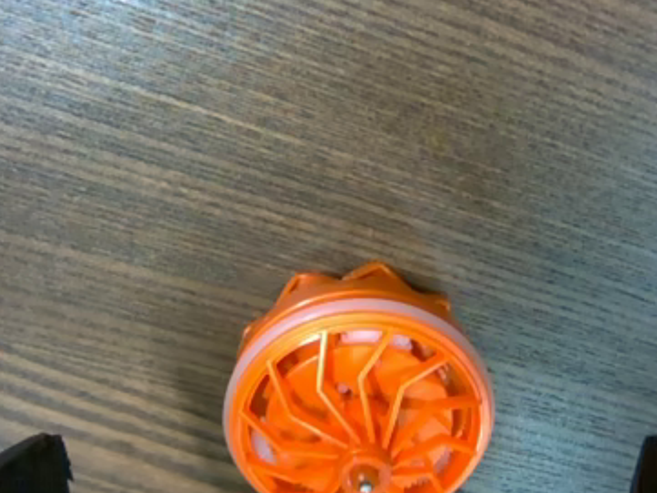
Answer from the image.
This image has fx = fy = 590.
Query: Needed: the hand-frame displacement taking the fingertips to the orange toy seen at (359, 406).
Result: I'd say 2 millimetres to the right, 1 millimetre up and 13 millimetres forward.
